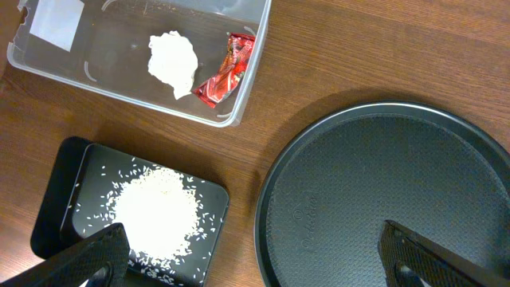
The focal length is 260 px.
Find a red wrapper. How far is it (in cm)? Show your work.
Pixel: (217, 88)
Edge pixels: (205, 103), (249, 35)
Size in the image = sqrt((249 - 205)^2 + (103 - 35)^2) = 81 px
Real size: about 11.8 cm
Distance from the camera = focal length * real size / size in the image = 260 * 11.8 / 81 = 37.9 cm
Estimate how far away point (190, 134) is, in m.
0.41
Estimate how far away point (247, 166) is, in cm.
39.3
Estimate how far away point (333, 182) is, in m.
0.37
